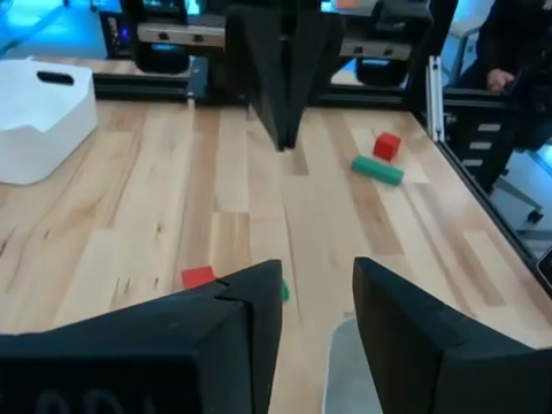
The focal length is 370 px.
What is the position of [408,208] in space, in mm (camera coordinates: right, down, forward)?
(178, 2, 496)

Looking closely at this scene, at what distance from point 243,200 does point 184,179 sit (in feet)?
0.293

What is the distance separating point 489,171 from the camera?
2.746ft

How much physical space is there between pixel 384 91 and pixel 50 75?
23.12 inches

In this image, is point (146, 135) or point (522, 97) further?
point (522, 97)

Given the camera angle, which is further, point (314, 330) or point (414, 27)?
point (314, 330)

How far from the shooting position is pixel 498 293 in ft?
1.299

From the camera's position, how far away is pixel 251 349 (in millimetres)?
63

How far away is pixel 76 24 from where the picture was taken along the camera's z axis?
10.862ft

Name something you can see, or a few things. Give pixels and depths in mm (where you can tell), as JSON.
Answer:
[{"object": "loose red block", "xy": [199, 276]}, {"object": "green bar", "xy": [378, 170], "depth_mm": 537}]

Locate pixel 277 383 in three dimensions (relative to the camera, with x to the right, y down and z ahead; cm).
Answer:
(0.1, 14.6, 30.6)

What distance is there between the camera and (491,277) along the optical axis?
41.3cm

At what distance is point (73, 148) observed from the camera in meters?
0.530

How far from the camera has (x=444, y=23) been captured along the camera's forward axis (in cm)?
62.3

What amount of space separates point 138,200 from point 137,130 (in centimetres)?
17.7

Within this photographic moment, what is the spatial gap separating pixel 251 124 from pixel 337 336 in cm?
40.7

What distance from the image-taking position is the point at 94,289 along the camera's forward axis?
1.185 feet

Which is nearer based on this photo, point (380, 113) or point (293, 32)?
point (293, 32)
